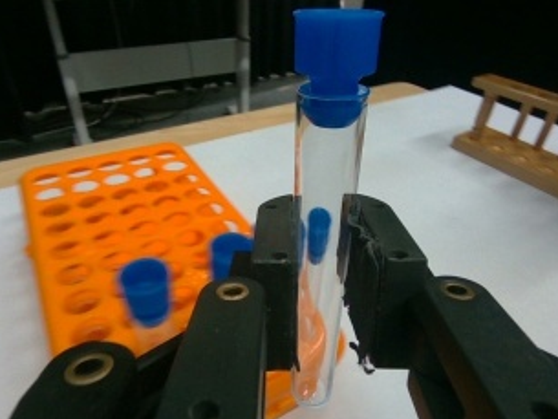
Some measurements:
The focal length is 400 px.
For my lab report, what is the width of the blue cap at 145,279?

1.3 centimeters

